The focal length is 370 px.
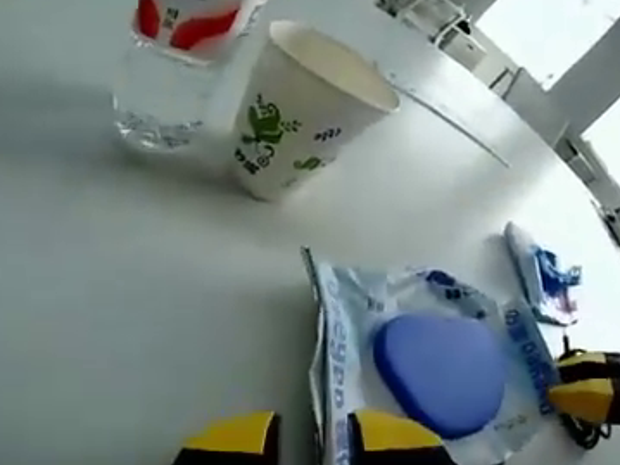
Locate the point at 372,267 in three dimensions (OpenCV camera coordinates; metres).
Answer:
(0.037, 0.020, 0.213)

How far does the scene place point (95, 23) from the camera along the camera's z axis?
0.222 meters

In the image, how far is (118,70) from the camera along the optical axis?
0.202 meters

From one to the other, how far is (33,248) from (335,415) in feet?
0.462

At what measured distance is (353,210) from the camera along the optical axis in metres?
0.235

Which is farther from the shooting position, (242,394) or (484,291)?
(484,291)

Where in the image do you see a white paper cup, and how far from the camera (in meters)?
(301, 106), 0.152 meters

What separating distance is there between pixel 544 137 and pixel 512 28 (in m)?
2.769

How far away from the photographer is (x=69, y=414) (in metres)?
0.092

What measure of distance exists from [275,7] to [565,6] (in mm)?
4001

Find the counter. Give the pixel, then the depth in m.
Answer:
[9, 275], 0.105 m

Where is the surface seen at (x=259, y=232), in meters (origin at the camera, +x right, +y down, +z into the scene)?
(-0.025, 0.000, 0.184)

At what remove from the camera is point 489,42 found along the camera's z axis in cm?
340.7

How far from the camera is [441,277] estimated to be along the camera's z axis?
8.98 inches

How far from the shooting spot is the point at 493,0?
341.6cm

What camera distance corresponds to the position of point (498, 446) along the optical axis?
16.7cm

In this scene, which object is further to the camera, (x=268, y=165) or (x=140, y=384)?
(x=268, y=165)

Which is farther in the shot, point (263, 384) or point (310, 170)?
point (310, 170)

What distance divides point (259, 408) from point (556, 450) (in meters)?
0.253
